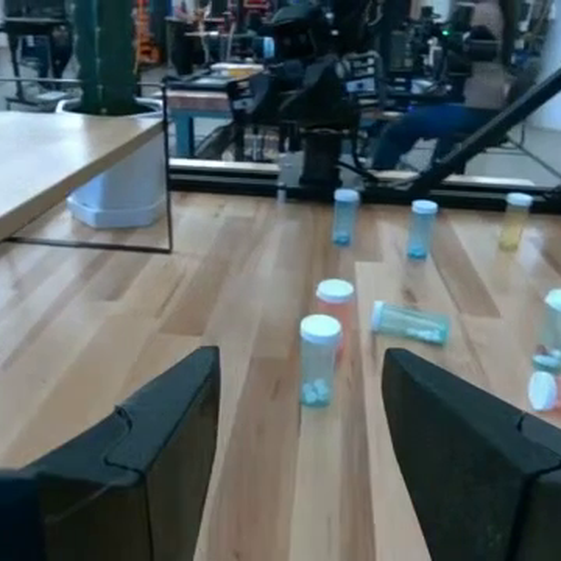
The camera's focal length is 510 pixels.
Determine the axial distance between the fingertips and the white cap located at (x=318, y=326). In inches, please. 8.1 in
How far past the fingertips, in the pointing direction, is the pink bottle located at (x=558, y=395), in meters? 0.212 m
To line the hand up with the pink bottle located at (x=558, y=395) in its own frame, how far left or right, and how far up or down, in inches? 7.8 in right / 5.5 in down
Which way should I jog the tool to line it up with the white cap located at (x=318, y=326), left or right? right
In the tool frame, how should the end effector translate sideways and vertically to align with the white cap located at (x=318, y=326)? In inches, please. 0.9 in right / 3.3 in down
